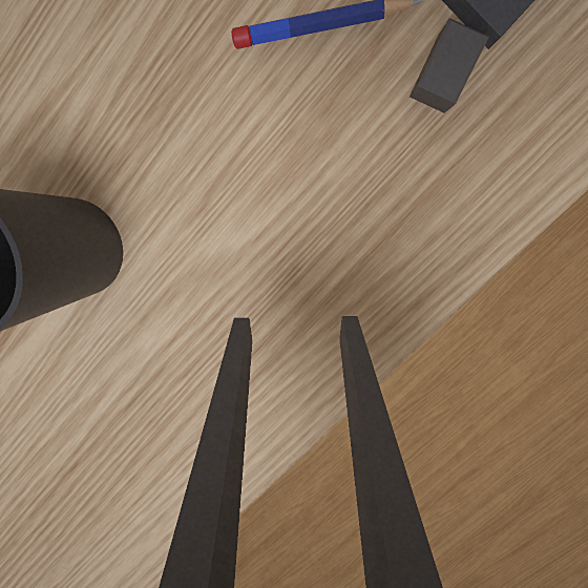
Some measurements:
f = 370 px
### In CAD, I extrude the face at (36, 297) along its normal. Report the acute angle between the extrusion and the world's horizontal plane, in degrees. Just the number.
2

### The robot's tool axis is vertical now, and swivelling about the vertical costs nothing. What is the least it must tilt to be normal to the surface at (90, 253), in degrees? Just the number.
88

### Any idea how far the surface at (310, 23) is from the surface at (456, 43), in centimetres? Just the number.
6.7

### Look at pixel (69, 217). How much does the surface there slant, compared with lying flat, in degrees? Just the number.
88

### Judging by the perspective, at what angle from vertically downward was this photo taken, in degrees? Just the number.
12

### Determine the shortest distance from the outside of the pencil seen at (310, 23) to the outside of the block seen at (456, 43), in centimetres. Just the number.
1.6

